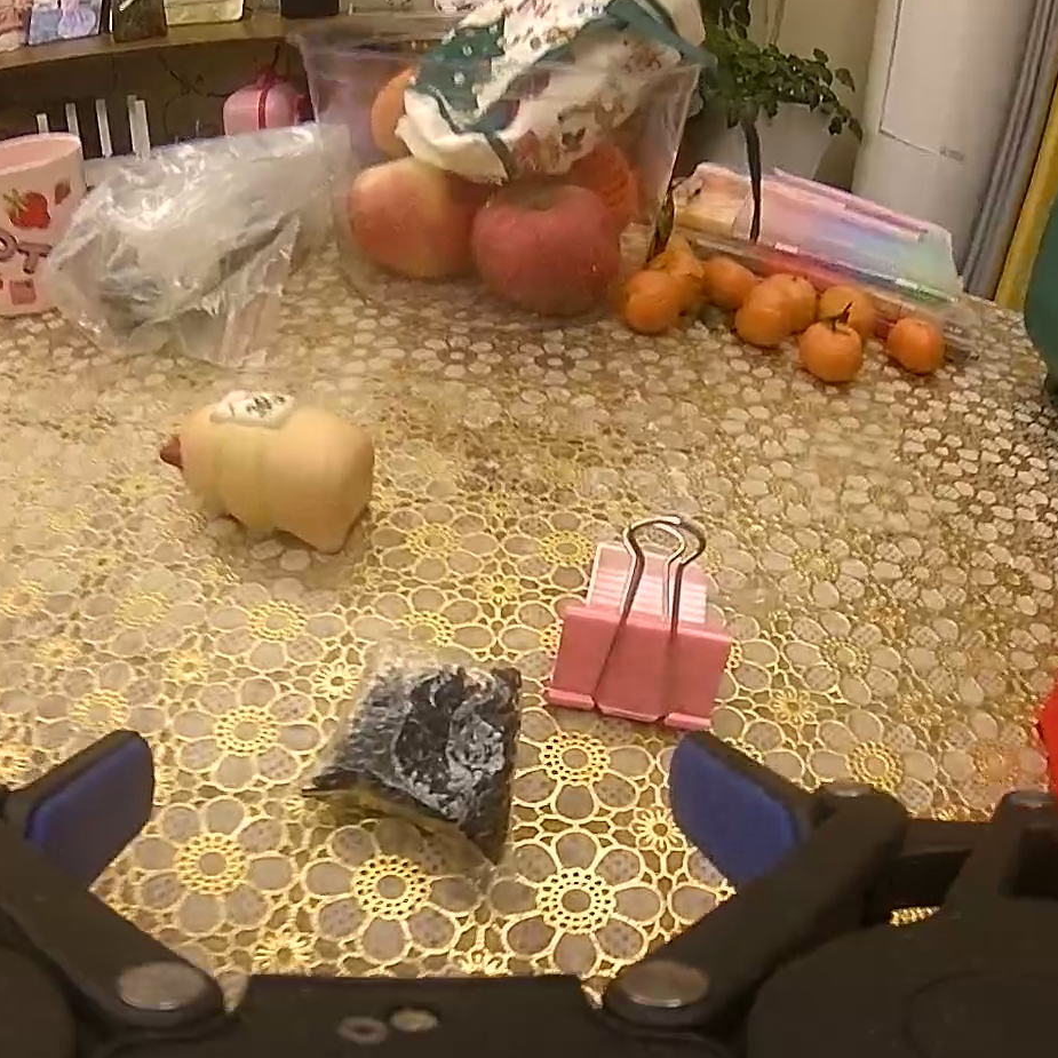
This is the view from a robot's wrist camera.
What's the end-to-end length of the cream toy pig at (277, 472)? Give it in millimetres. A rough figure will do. 75mm
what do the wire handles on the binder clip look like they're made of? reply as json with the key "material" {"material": "metal"}
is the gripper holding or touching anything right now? no, the jaws are open and nothing is held between them.
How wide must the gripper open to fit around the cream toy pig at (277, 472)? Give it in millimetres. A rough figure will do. 49mm
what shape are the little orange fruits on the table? round, slightly flattened
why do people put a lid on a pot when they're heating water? the lid keeps heat and steam in, so the water boils faster.
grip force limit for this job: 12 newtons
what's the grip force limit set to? 12 newtons
